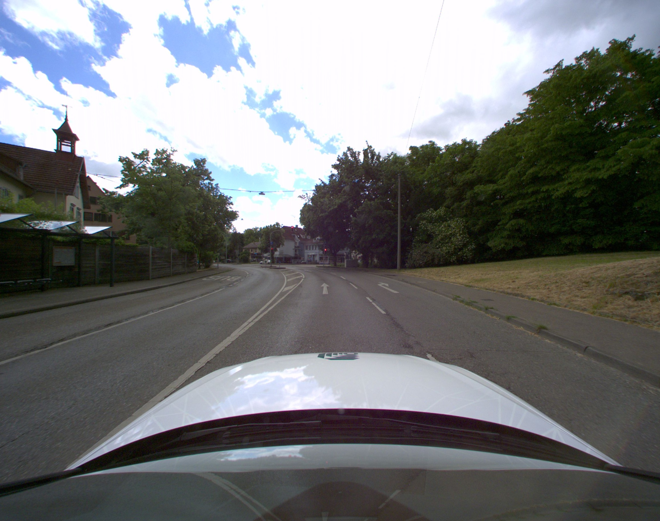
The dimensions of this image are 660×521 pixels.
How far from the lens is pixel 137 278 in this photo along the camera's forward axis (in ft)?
47.2

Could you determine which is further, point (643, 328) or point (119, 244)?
point (119, 244)

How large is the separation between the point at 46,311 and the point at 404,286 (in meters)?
13.4

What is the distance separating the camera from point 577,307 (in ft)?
21.5

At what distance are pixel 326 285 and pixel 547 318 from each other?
10.3 meters

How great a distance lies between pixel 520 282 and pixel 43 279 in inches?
750

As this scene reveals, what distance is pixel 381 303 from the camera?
27.0ft

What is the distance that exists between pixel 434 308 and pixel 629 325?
3.85 meters

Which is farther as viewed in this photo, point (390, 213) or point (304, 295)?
point (390, 213)

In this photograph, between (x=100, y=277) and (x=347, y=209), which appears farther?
(x=347, y=209)

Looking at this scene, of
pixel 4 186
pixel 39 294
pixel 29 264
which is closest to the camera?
pixel 39 294

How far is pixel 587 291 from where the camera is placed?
7.05 m

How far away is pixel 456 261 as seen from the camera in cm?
2411

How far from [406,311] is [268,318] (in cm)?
385

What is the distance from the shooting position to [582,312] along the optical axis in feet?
20.7

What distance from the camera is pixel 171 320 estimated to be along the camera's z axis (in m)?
6.36

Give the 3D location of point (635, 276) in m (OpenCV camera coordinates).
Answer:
(7.70, 0.45, 6.31)

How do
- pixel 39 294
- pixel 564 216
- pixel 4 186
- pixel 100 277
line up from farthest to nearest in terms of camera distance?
pixel 4 186, pixel 564 216, pixel 100 277, pixel 39 294

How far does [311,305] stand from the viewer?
8077 mm

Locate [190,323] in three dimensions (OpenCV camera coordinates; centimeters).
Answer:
(-353, 155, 602)

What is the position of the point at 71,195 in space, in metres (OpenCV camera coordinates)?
(-26.34, -6.25, 24.69)

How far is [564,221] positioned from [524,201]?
309 cm

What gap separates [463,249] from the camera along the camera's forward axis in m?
24.1
